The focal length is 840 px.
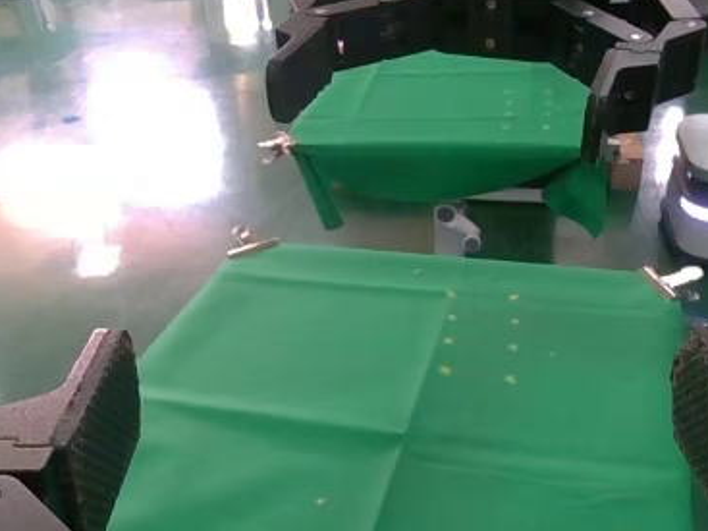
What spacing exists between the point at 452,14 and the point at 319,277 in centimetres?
83.2

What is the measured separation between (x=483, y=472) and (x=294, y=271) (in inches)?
17.83

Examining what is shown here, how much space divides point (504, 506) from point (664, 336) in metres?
0.36

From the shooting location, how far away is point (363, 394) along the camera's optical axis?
92.6 cm

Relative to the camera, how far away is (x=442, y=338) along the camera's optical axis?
1.02m

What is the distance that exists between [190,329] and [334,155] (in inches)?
32.78

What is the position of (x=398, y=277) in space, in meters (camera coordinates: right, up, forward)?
(0.061, -0.017, 1.155)

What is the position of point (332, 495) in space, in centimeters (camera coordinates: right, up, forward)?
(-2.0, -21.9, 79.0)

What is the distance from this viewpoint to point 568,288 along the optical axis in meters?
1.12

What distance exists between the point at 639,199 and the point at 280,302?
242.2 cm

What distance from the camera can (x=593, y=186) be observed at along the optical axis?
179.2 centimetres

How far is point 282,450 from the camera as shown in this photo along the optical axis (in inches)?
33.39

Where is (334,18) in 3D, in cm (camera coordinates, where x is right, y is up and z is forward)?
(-0.7, 9.3, 32.4)

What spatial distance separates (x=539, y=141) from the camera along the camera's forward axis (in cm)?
175.1

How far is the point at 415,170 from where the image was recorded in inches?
71.21

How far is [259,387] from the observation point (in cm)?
94.1

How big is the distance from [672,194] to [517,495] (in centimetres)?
232.1

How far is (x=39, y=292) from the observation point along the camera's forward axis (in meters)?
2.69
